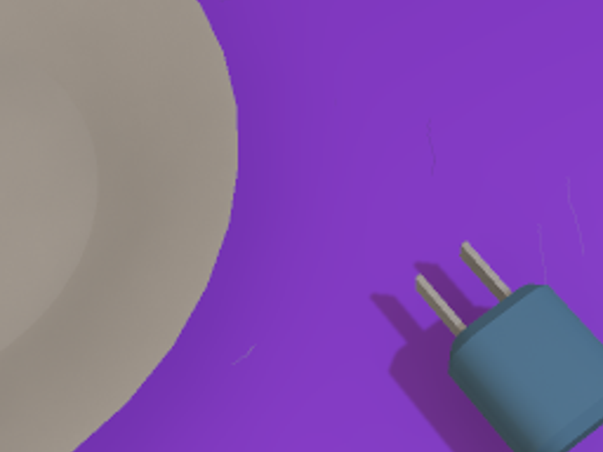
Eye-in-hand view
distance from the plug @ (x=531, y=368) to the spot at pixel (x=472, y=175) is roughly sixty millimetres
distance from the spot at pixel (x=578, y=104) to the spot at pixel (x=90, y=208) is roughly one hundred twenty-two millimetres
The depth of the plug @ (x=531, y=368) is one hundred ninety-seven millimetres.
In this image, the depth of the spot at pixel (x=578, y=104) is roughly two hundred forty-seven millimetres.
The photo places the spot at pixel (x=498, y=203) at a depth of two hundred thirty-seven millimetres.
